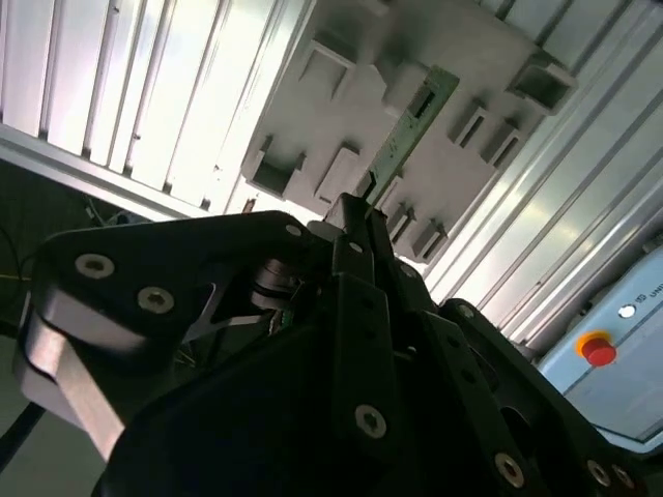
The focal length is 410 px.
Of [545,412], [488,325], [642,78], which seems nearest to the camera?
[545,412]

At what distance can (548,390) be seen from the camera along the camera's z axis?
97mm

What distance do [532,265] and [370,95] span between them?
0.25 meters

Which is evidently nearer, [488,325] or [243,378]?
[243,378]

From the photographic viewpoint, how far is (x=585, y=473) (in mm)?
78

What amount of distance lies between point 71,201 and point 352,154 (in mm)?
1323

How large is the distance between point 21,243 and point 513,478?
1.77 meters

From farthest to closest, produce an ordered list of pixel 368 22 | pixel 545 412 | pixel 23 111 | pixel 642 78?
pixel 23 111 > pixel 642 78 > pixel 368 22 > pixel 545 412

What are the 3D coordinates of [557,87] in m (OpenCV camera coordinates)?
(0.174, -0.121, 0.310)

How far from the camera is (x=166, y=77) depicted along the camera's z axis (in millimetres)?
351

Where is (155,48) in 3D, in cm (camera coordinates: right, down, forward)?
(-14.6, -16.6, 34.0)

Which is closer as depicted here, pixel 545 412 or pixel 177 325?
pixel 177 325

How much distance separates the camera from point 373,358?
77 mm

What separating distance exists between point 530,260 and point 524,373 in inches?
14.64

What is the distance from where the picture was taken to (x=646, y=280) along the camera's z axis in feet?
1.29

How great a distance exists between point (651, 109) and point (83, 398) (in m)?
0.45

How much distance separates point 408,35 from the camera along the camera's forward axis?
32.3 centimetres

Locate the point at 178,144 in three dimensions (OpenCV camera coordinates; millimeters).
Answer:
(-141, -95, 381)

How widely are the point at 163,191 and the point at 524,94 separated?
335 millimetres

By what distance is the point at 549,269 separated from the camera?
1.438 ft

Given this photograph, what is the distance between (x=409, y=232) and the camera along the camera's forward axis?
0.41 meters

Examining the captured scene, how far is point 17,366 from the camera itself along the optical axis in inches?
3.18

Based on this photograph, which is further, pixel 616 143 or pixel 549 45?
pixel 616 143
